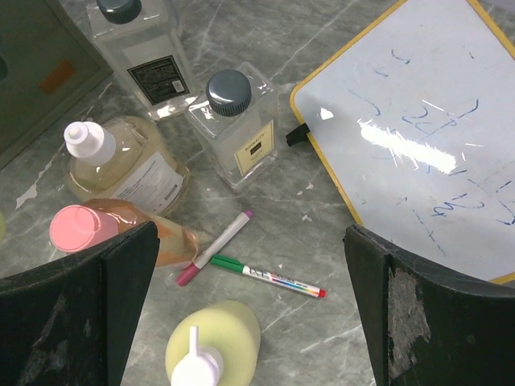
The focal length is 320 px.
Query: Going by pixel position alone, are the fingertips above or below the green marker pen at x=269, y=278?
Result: Above.
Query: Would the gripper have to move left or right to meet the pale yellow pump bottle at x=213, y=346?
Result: Left.
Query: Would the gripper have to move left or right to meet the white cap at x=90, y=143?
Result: Left.
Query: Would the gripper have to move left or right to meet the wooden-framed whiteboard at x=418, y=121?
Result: Right.
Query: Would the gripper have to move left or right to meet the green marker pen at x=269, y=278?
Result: Right.
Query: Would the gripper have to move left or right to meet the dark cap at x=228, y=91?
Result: Left.
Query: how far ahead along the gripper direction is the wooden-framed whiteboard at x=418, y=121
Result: 0.187 m.
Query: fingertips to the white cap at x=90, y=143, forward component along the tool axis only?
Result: 0.093 m.
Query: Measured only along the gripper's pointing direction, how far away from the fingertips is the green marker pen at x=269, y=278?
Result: 0.075 m.
